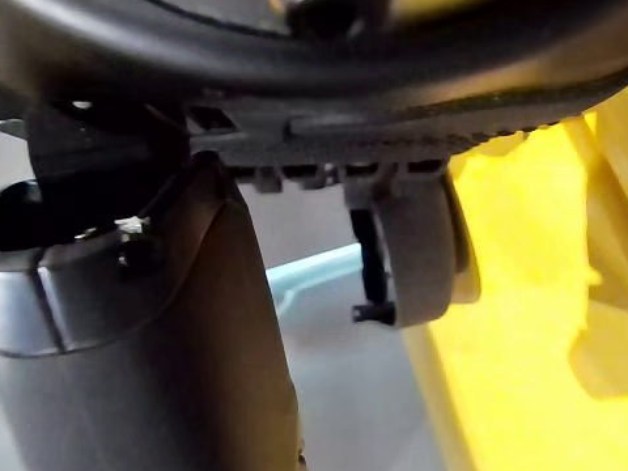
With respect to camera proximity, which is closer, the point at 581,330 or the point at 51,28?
the point at 51,28

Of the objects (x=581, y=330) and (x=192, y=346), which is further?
(x=581, y=330)

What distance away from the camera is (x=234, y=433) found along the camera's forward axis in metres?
0.067

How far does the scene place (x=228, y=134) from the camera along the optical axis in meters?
0.073

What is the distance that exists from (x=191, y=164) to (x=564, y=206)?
0.105 meters

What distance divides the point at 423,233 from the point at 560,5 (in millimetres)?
87

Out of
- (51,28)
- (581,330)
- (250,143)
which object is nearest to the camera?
(51,28)

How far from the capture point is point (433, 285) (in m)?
0.149

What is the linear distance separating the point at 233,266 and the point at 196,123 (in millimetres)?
26

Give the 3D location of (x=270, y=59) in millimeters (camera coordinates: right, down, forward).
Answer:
(-6, -25, 56)

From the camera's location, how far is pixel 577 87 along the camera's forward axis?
0.065 meters

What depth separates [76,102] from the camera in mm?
64

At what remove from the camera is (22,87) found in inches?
2.51

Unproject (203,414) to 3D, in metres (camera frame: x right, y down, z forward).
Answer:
(-0.017, 0.028, 0.062)

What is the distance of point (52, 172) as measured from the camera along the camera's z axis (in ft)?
0.207

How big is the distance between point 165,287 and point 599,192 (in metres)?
0.107

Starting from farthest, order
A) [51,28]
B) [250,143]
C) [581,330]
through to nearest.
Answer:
1. [581,330]
2. [250,143]
3. [51,28]

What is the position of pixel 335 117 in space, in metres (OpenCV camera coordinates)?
(0.003, -0.019, 0.063)

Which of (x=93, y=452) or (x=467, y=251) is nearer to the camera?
(x=93, y=452)

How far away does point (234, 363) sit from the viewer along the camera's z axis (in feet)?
0.226

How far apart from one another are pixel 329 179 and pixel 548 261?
8.0cm

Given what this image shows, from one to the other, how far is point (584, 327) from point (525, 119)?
88 millimetres

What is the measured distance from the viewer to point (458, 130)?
7.2 centimetres
